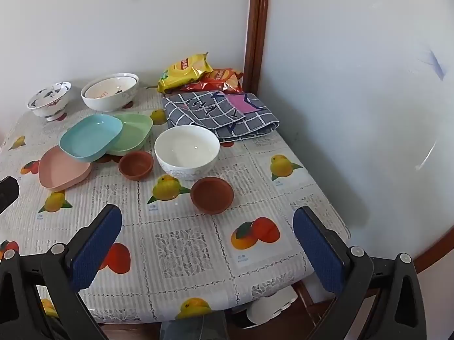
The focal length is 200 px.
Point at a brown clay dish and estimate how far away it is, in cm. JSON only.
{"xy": [212, 194], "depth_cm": 34.3}
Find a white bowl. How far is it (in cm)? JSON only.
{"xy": [186, 151], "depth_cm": 41.6}
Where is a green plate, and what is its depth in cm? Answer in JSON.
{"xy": [137, 124], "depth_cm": 50.6}
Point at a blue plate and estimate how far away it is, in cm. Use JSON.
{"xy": [89, 137], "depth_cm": 41.9}
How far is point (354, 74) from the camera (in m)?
0.358
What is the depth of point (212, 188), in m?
0.349
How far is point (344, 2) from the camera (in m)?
0.301
